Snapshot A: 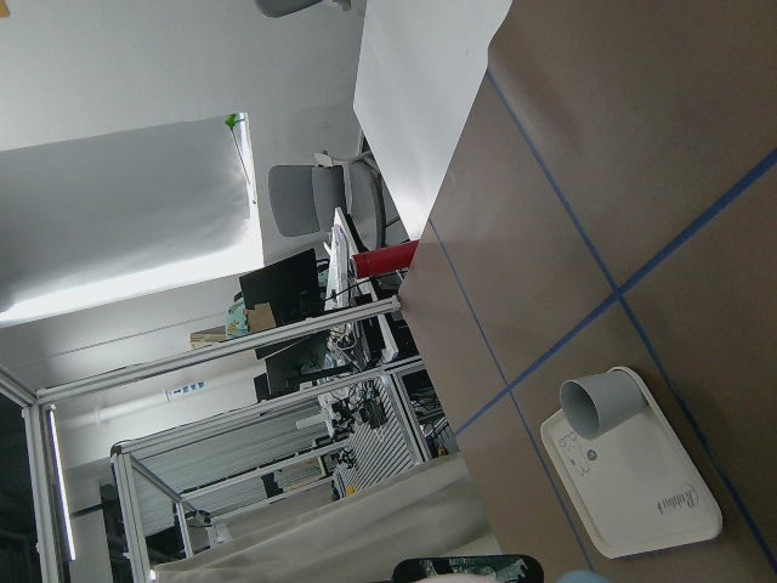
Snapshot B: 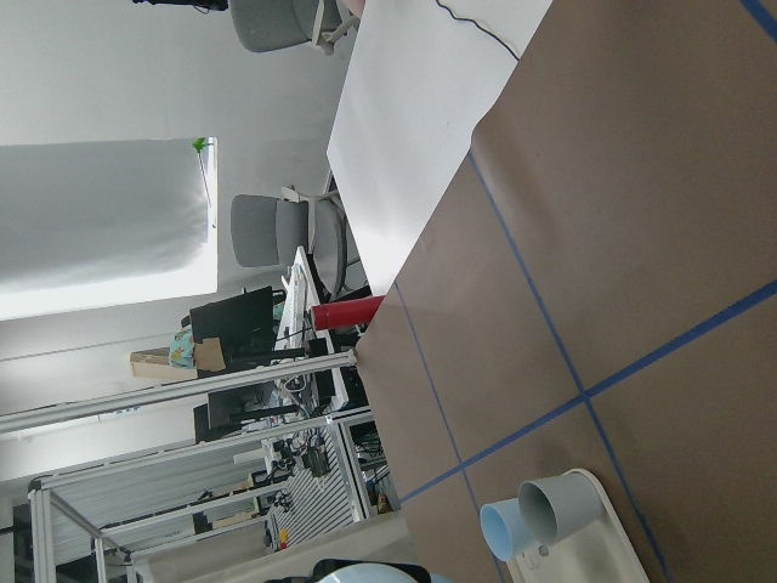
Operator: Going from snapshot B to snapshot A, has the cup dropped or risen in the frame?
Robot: Risen
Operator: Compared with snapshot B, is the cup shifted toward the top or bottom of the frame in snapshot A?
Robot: Top
